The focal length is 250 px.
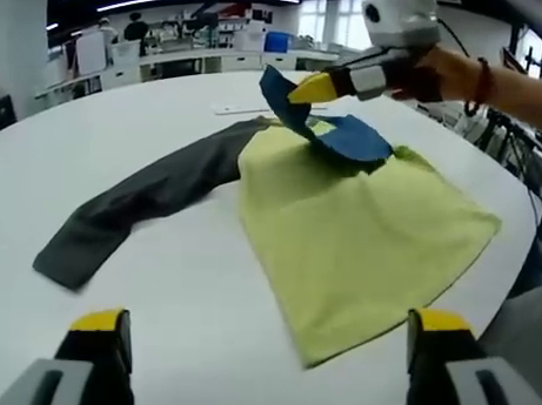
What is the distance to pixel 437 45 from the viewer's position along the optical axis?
17.8cm

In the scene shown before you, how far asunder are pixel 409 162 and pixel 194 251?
390mm

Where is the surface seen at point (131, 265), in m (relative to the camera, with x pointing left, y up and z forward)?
(0.130, -0.059, 0.199)

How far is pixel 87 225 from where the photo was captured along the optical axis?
22.6 cm

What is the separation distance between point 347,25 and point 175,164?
6.542 meters

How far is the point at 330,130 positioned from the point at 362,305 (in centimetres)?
36.7

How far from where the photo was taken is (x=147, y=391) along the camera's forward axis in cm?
11.6

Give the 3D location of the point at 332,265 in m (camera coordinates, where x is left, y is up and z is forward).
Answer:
(-0.056, -0.058, 0.217)

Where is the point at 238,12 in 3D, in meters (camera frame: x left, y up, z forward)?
(0.873, 5.275, 5.320)

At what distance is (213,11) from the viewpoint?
510.0 cm

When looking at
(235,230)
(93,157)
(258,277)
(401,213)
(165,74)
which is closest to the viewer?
(258,277)

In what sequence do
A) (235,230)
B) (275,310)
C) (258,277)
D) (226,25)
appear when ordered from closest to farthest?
(275,310) → (258,277) → (235,230) → (226,25)

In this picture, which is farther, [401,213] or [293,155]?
[293,155]

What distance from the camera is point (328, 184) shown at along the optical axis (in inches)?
12.54

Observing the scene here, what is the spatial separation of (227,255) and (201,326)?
0.243ft

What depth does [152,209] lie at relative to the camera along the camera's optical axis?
0.256m

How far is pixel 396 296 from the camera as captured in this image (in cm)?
19.1

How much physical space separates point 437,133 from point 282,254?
2.210ft

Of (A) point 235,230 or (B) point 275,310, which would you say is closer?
(B) point 275,310

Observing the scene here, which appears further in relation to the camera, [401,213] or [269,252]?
[401,213]

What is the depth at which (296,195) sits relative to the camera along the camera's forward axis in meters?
0.296

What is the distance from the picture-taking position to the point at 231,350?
152 millimetres

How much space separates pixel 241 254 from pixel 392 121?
0.599 m
